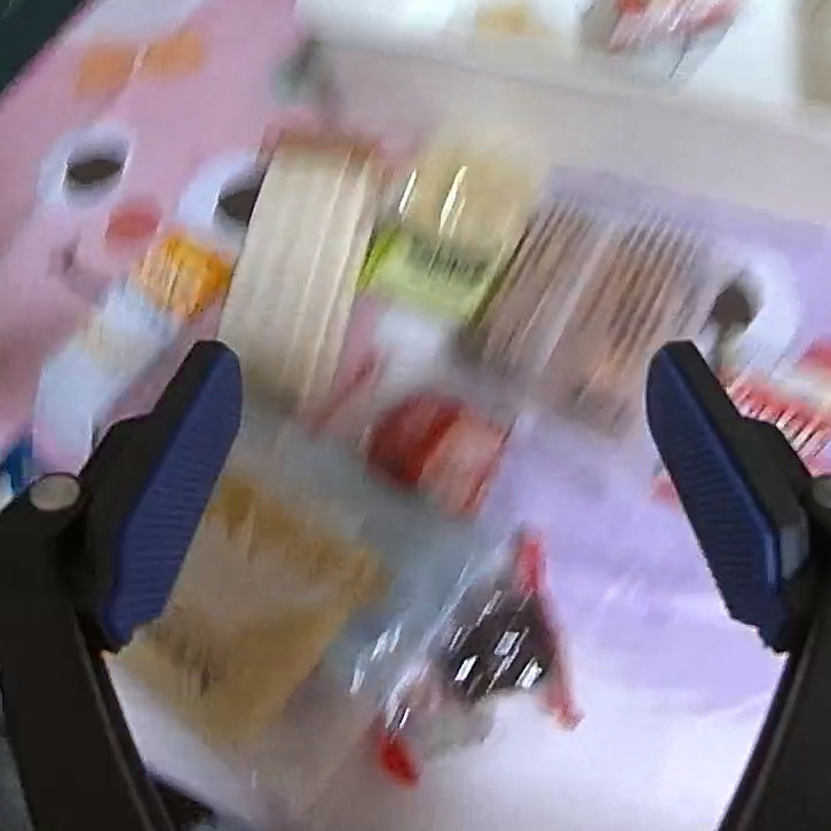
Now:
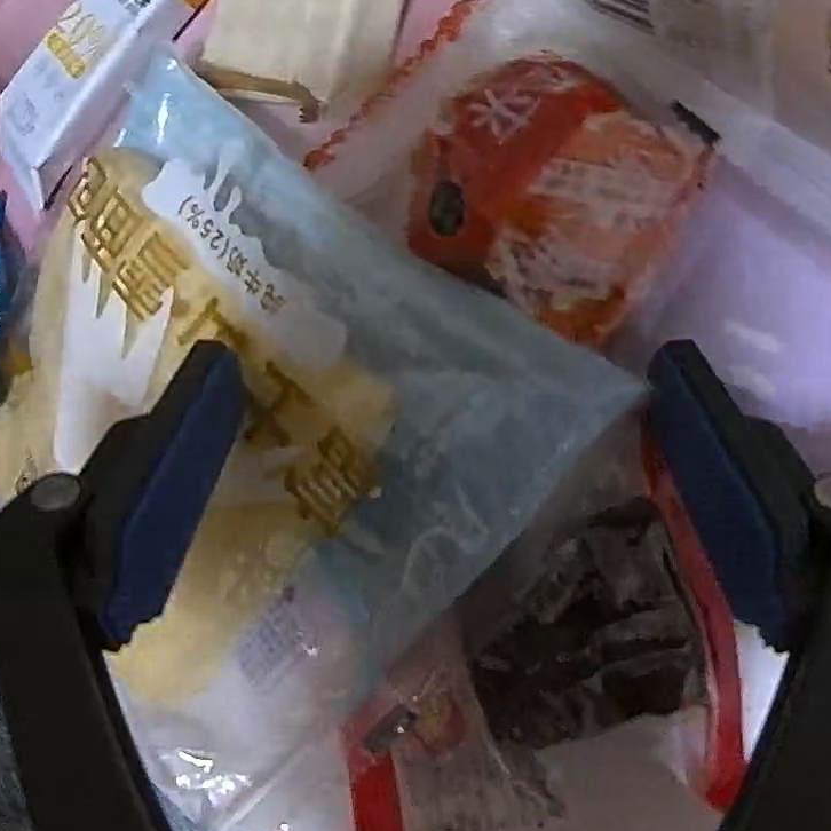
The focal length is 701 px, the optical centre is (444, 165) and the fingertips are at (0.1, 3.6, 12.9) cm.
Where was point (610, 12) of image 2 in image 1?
[460, 367]
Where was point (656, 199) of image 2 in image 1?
[488, 454]
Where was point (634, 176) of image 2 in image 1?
[478, 445]
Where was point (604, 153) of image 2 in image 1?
[466, 436]
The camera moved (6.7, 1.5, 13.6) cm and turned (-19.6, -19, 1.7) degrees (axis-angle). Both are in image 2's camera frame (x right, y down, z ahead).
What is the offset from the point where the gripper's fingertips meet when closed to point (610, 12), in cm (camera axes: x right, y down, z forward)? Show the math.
Match in image 1: (460, 367)
Lens distortion: too large to triangulate
Depth by eye ≈ 12.4 cm
Right of the camera ≈ 3.1 cm
Down from the camera ≈ -2.8 cm
From the fingertips = (right, down, depth) − fingertips = (3.1, -2.8, 12.4) − (0.1, 3.6, 12.9) = (3.0, -6.4, -0.5) cm
Between the fingers? no
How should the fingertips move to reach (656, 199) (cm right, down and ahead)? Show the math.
Match in image 1: (488, 454)
Lens distortion: large, but it has little effect on this depth
Corrected for the turn = (488, 454) rotated by (19.6, 19, -1.7) degrees = (730, 204)
Disparity in x = 730 − 656 = 74 px
Pixels from centre = 730 − 444 = 286 px
Depth = (focal length × move right − pixels from centre × move ahead) ÷ disparity = (701 × 6.7 − 286 × 13.6) ÷ 74 = (4696.7 − 3889.6) ÷ 74 = 807.1 ÷ 74 = 10.9 cm
Right of the camera = (x − centre x) × depth ÷ focal length = (656 − 444) × 10.9 ÷ 701 = 3.3 cm
Down from the camera = (y − centre y) × depth ÷ focal length = (199 − 165) × 10.9 ÷ 701 = 0.5 cm
From the fingertips = (right, down, depth) − fingertips = (3.3, 0.5, 10.9) − (0.1, 3.6, 12.9) = (3.2, -3.1, -2.0) cm
Between the fingers? no
